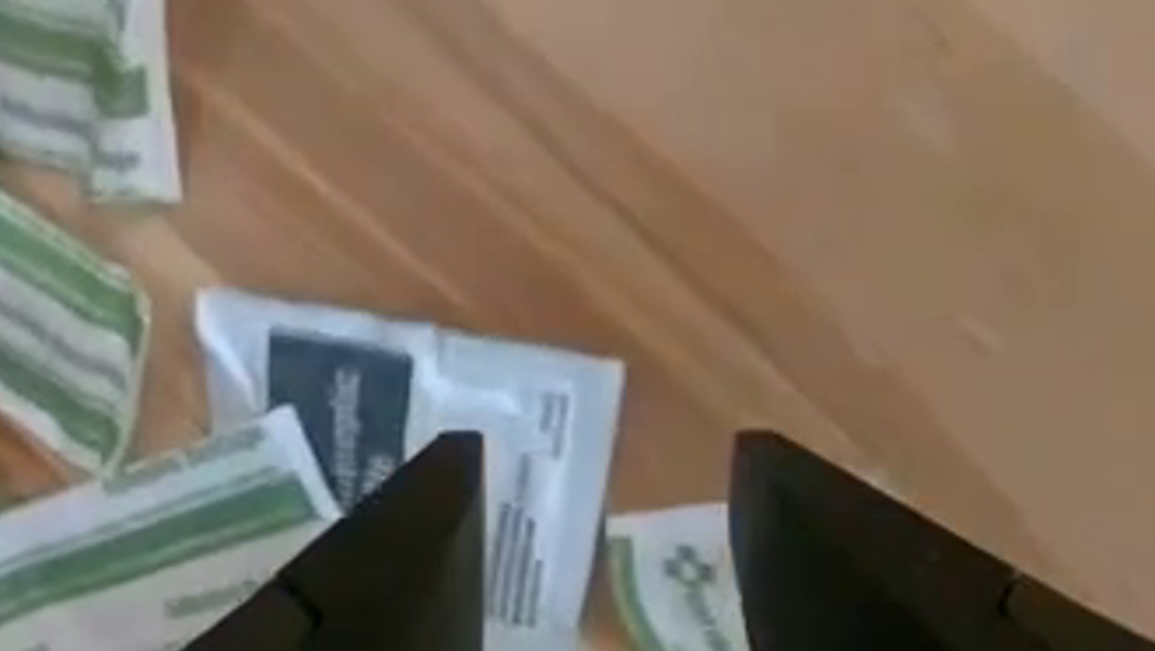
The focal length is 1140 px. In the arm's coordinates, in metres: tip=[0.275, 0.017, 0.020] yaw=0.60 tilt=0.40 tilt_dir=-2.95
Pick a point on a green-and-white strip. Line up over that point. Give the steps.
Green-and-white strip: at (22, 313)
Going straight down, the gripper lands at: (691, 389)
Error right in the picture ≈ -0.095 m
Error up in the picture ≈ 0.003 m
Picture right, in the arm's axes = (cos(yaw), sin(yaw)) = (cos(0.60), sin(0.60)) = (0.825, 0.565)
Picture up, in the arm's axes = (-sin(yaw), cos(yaw)) = (-0.565, 0.825)
Move = error right × picture right + error up × picture up = -0.095 × (0.825, 0.565) + 0.003 × (-0.565, 0.825) = (-0.080, -0.051) m
New position = tip + move = (0.275, 0.017) + (-0.080, -0.051) = (0.195, -0.034) m
Distance to move = √((-0.080)² + (-0.051)²) = 0.095 m
Already lined up (within 0.02 m)? 0.095 ≥ 0.02, so no
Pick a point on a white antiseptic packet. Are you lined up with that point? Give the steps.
White antiseptic packet: at (99, 575)
Going straight down, the gripper lands at: (691, 389)
Error right in the picture ≈ -0.085 m
Error up in the picture ≈ -0.036 m
Picture right, in the arm's axes = (cos(yaw), sin(yaw)) = (cos(0.60), sin(0.60)) = (0.825, 0.565)
Picture up, in the arm's axes = (-sin(yaw), cos(yaw)) = (-0.565, 0.825)
Move = error right × picture right + error up × picture up = -0.085 × (0.825, 0.565) + (-0.036) × (-0.565, 0.825) = (-0.050, -0.078) m
New position = tip + move = (0.275, 0.017) + (-0.050, -0.078) = (0.225, -0.061) m
Distance to move = √((-0.050)² + (-0.078)²) = 0.093 m
Lined up (within 0.02 m)? 0.093 ≥ 0.02, so no
